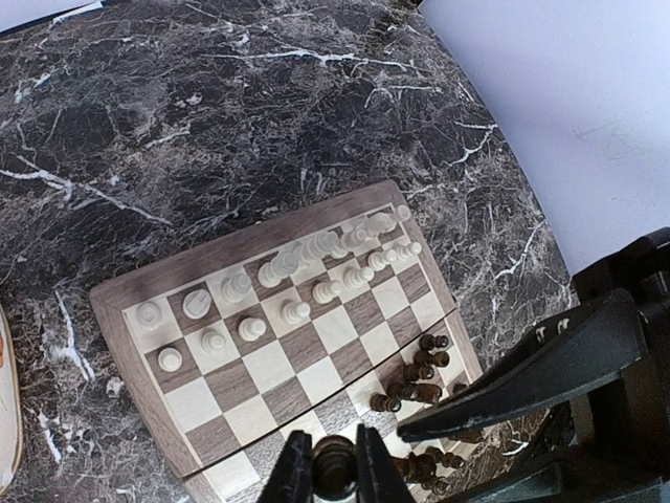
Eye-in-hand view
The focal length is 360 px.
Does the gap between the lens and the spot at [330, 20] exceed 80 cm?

nope

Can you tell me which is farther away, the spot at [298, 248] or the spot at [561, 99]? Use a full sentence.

Of the spot at [298, 248] and the spot at [561, 99], the one with the larger depth is the spot at [561, 99].

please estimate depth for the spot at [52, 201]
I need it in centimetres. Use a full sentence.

Relative to the camera, the spot at [52, 201] sits at a depth of 22.7 cm.

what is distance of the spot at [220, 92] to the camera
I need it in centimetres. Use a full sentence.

The z-distance from the camera to the spot at [220, 92] is 31.7 cm.

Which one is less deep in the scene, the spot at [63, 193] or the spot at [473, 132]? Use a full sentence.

When the spot at [63, 193] and the spot at [473, 132] are compared by distance to the camera, the closer is the spot at [63, 193].

